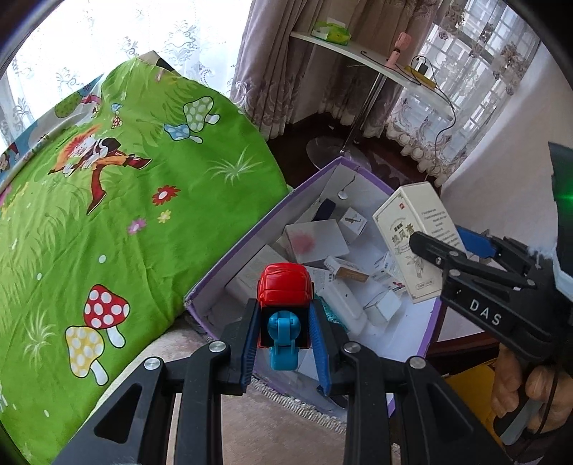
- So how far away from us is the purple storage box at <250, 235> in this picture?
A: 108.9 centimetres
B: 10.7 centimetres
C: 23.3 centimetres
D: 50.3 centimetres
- C
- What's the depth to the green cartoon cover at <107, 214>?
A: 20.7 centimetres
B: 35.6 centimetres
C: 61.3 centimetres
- A
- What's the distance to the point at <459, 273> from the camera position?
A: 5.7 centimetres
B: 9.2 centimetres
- B
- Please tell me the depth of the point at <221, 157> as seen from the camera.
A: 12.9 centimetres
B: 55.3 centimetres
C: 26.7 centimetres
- C
